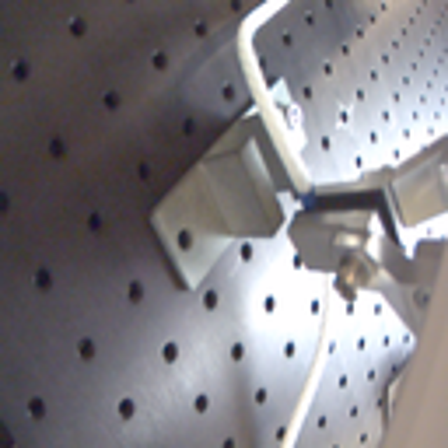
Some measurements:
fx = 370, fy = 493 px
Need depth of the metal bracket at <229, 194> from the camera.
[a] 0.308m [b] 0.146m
[b] 0.146m
